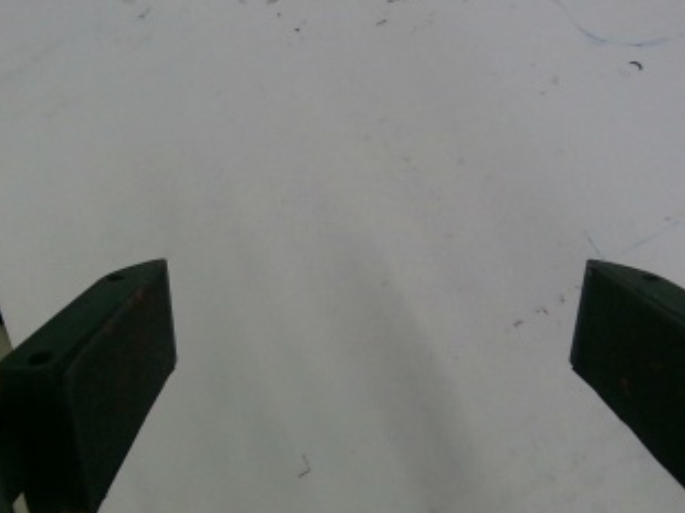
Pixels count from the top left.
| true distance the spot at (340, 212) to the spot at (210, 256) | 6.1 centimeters |
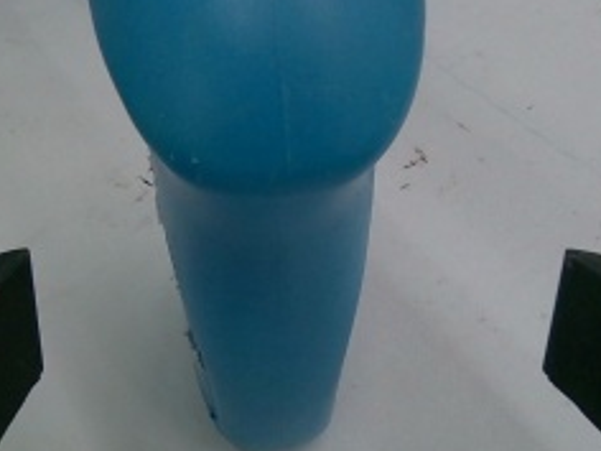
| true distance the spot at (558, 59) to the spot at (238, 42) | 30.3 centimeters |
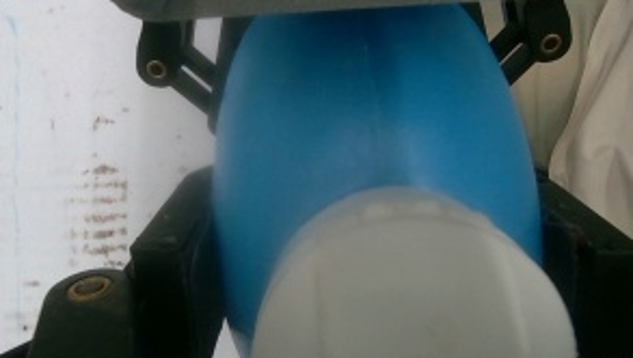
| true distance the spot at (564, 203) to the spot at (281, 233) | 5.4 centimeters |
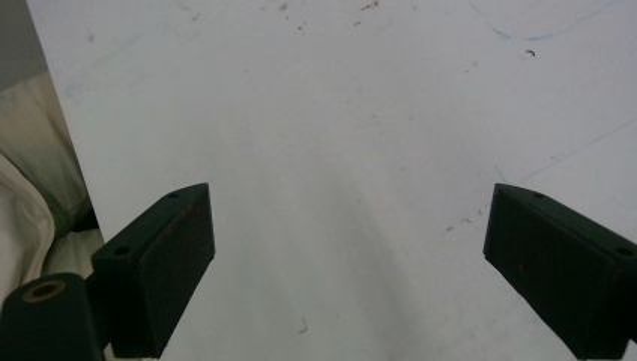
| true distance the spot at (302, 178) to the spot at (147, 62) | 15.0 centimeters |
